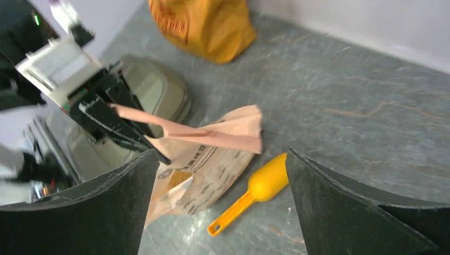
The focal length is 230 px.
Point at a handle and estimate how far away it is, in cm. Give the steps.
Position in the image: (245, 201)
Edges: (209, 233), (251, 195)
Size in pixels = sqrt((251 - 209)^2 + (233 - 195)^2) = 57 px
Actual size ≈ 11.4 cm
Depth = focal length * actual size / size in pixels = 230 * 11.4 / 57 = 46.0 cm
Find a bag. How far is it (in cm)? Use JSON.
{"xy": [205, 26], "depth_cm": 52.0}
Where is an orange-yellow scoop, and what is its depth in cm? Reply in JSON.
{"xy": [267, 181], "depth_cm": 43.5}
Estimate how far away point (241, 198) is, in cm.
46.0
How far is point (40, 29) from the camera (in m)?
0.230
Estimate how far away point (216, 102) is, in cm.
59.3
